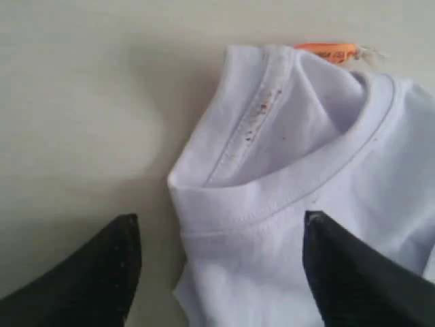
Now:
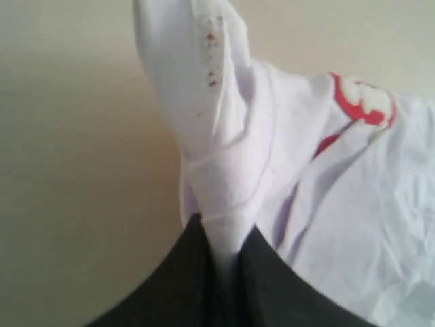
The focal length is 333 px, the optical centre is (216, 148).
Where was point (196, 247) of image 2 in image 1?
on the gripper
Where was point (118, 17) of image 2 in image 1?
out of view
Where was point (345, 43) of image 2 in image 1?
out of view
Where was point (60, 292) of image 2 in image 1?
out of view
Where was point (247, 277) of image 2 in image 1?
on the gripper
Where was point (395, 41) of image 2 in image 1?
out of view
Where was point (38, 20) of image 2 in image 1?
out of view
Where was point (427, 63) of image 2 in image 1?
out of view
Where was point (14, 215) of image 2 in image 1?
hidden
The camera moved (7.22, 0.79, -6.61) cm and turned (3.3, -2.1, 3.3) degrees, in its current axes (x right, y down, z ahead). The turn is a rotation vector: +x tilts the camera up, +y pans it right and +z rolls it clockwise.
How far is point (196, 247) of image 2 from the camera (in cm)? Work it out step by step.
Match in image 1: it moves with the camera, so can't triangulate
Estimated depth ≈ 8.9 cm
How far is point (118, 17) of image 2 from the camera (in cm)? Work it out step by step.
Match in image 1: out of view, so can't triangulate
Estimated depth ≈ 21.9 cm
